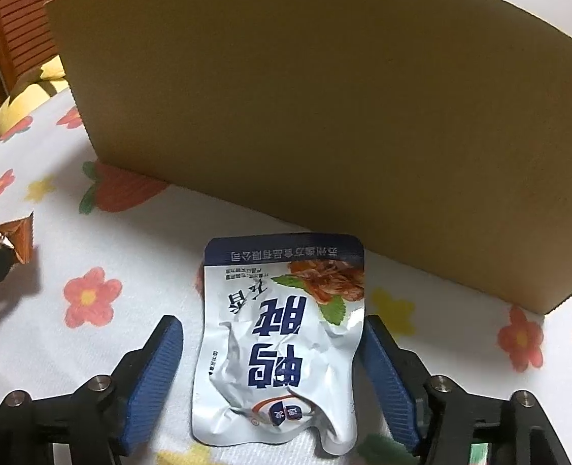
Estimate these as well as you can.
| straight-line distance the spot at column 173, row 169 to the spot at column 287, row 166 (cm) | 7.4 |
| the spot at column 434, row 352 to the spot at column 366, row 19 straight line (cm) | 12.7 |
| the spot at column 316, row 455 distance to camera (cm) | 9.1 |
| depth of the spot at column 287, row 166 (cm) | 12.9 |
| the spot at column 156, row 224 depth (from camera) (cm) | 15.8 |
